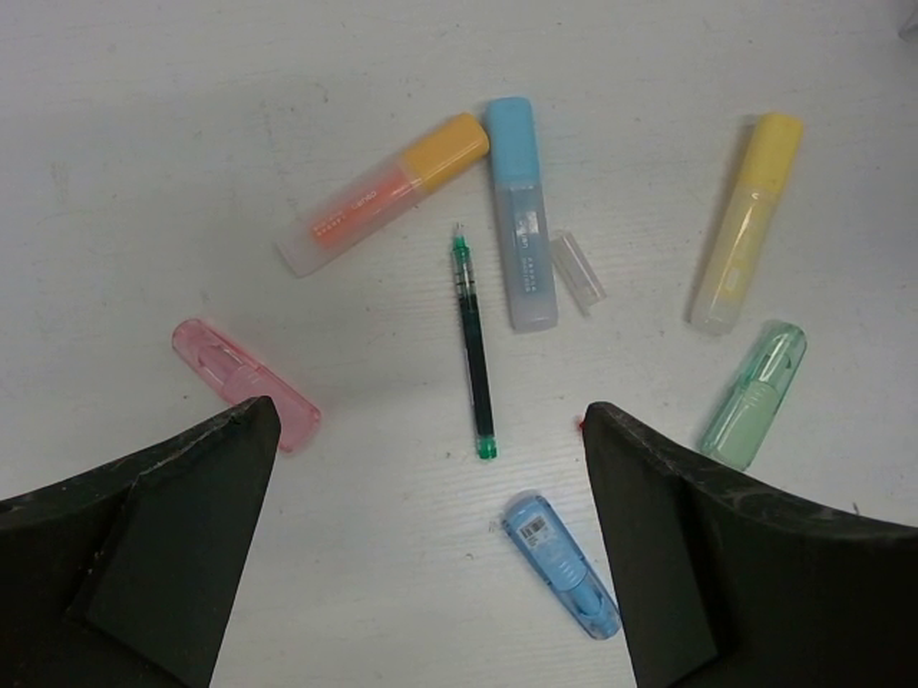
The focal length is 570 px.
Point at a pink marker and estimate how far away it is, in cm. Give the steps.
Position in the image: (245, 384)
Opposite edges: (181, 324), (308, 438)
Size in pixels = √((308 − 181)² + (438 − 324)²) = 171 px
True size ≈ 8.5 cm
Depth = focal length × true size / size in pixels = 570 × 8.5 / 171 = 28.3 cm
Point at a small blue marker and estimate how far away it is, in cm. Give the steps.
Position in the image: (562, 564)
Opposite edges: (514, 498), (610, 637)
Size in pixels = √((610 − 514)² + (637 − 498)²) = 169 px
True size ≈ 8.8 cm
Depth = focal length × true size / size in pixels = 570 × 8.8 / 169 = 29.7 cm
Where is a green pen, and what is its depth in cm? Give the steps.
Position in the image: (474, 351)
Opposite edges: (457, 225), (488, 460)
Size in pixels = √((488 − 457)² + (460 − 225)²) = 237 px
True size ≈ 12.3 cm
Depth = focal length × true size / size in pixels = 570 × 12.3 / 237 = 29.6 cm
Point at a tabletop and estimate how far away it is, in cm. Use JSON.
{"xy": [131, 159], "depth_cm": 28.5}
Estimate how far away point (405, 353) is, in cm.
29.5
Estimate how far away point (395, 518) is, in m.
0.295
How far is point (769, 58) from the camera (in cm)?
30.6
